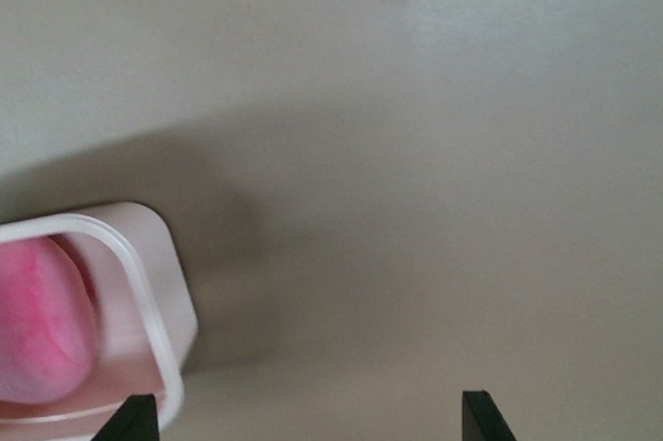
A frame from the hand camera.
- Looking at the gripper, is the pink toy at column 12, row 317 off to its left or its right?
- Should be left.
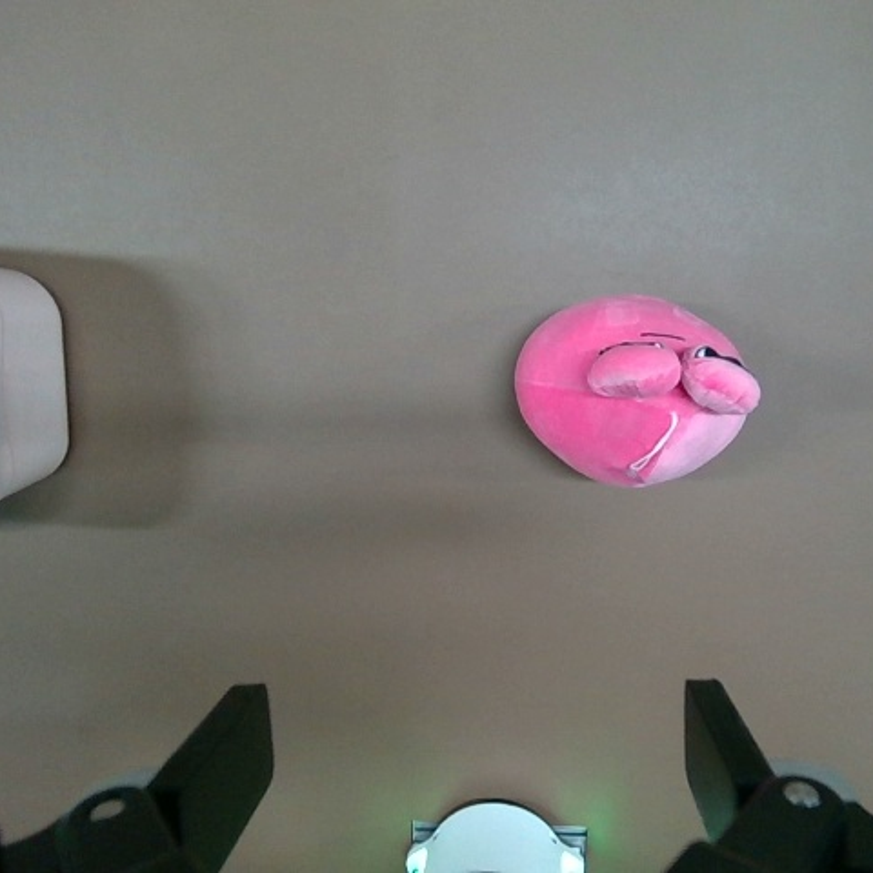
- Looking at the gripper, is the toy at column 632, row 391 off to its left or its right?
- Should be right.
